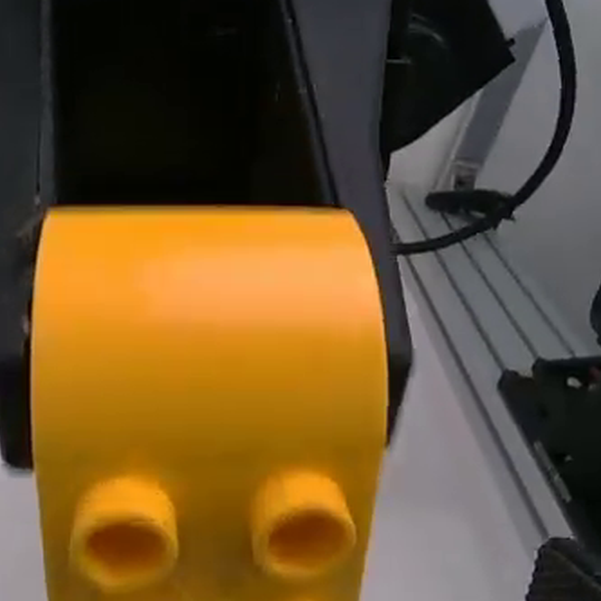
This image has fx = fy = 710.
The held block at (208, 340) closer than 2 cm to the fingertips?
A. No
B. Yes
A

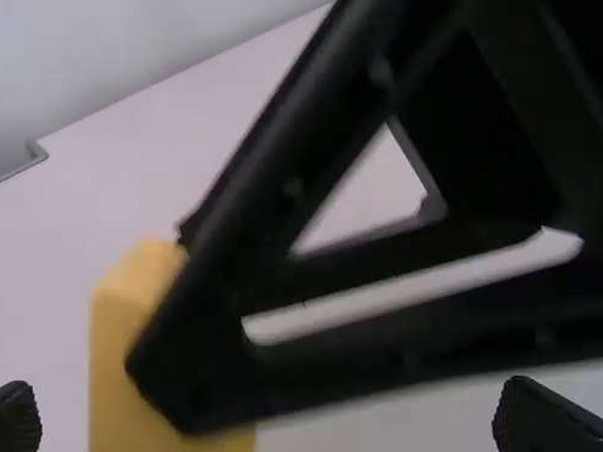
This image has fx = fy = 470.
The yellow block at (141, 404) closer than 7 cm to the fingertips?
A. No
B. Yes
B

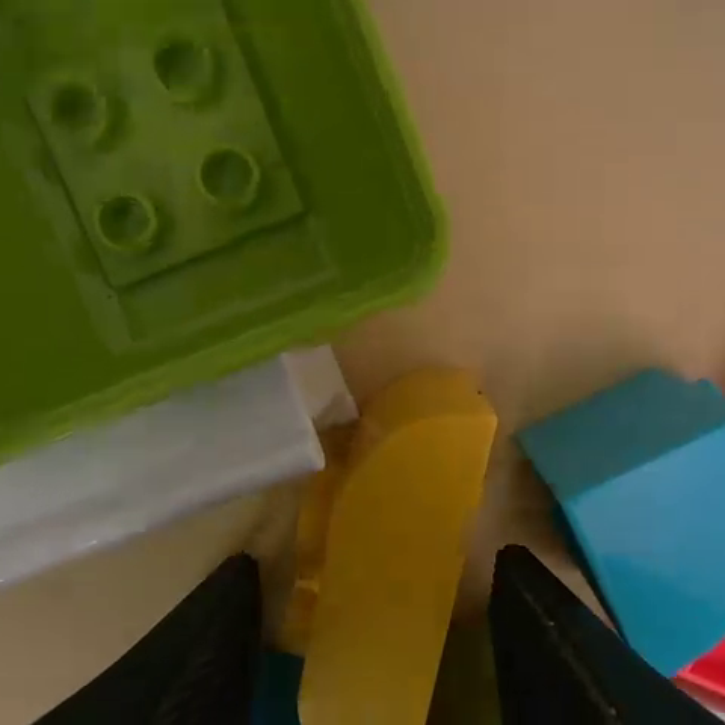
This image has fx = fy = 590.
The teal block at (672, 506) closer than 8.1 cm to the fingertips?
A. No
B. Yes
B

